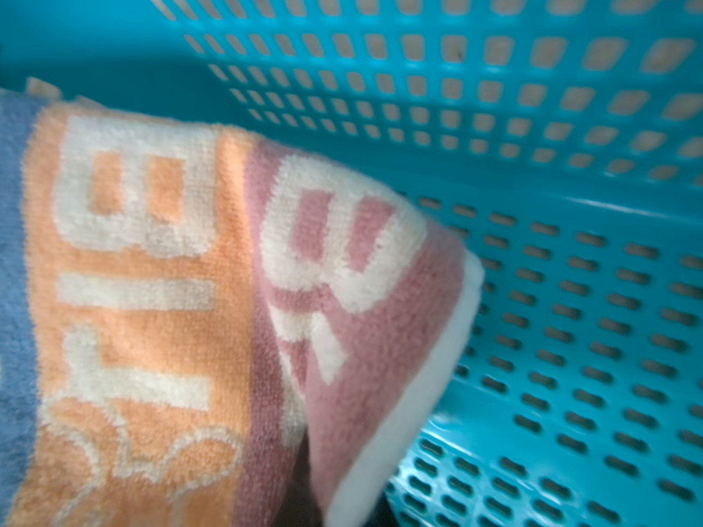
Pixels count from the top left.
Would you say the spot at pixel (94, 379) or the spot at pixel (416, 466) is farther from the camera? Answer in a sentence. The spot at pixel (416, 466) sits farther back.
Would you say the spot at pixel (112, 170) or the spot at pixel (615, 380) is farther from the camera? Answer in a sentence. The spot at pixel (615, 380) sits farther back.
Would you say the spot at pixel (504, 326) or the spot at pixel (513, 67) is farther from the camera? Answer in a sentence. The spot at pixel (504, 326) sits farther back.
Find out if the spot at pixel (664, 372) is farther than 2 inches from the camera Yes.
